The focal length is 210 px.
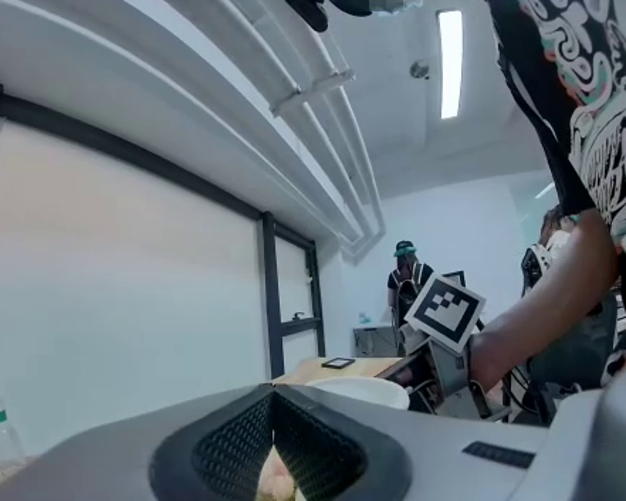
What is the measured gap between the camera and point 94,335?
477mm

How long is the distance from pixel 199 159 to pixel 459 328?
119.1cm

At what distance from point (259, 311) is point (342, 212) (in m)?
1.536

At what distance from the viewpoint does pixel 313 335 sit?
2.152m

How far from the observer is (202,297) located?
1.010 metres

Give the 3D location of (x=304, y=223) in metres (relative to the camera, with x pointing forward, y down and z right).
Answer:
(1.993, -0.251, -0.076)

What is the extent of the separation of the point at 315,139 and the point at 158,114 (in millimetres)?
885

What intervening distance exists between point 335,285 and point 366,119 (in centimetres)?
226.5

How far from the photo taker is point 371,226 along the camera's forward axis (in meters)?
3.079

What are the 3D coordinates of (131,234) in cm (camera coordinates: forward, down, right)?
(72.0, -9.3, -76.2)

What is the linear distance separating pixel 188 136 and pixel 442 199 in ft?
11.399

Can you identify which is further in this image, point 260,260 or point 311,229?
point 311,229

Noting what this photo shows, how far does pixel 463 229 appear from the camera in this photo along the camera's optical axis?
2995mm

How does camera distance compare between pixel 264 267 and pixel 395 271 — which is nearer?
pixel 264 267

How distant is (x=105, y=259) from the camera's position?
23.44 inches

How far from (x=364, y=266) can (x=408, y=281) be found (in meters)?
1.350

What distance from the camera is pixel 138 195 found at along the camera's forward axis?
78.8cm

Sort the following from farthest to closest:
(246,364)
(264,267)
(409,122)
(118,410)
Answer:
(409,122), (264,267), (246,364), (118,410)

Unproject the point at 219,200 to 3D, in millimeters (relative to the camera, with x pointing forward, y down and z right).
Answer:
(1274, -330, -582)

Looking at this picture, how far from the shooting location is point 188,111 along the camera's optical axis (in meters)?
0.728

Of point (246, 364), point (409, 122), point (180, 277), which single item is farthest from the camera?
point (409, 122)

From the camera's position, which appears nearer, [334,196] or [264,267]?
[264,267]

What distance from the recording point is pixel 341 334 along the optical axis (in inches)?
87.81
